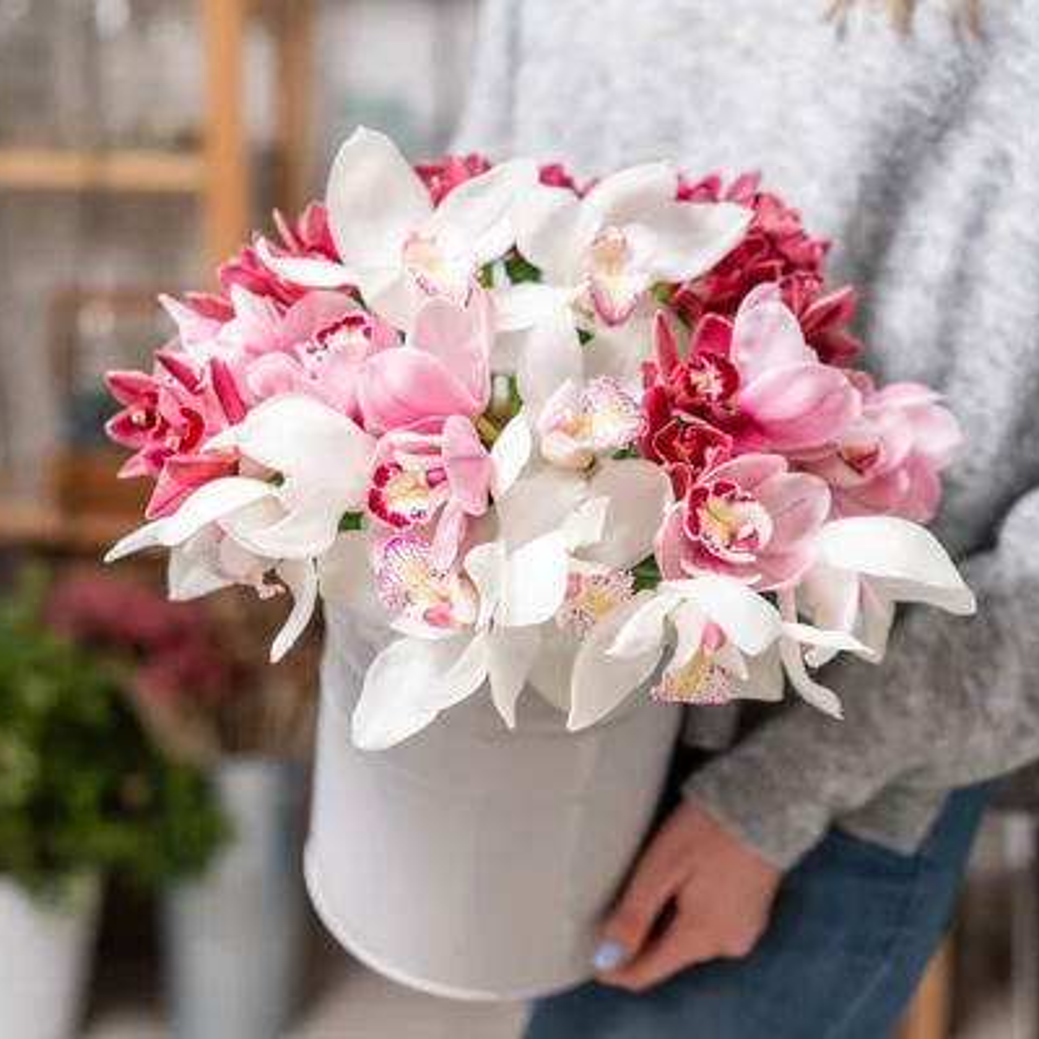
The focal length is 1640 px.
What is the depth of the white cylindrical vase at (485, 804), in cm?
83.1
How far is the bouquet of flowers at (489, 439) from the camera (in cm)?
70.0
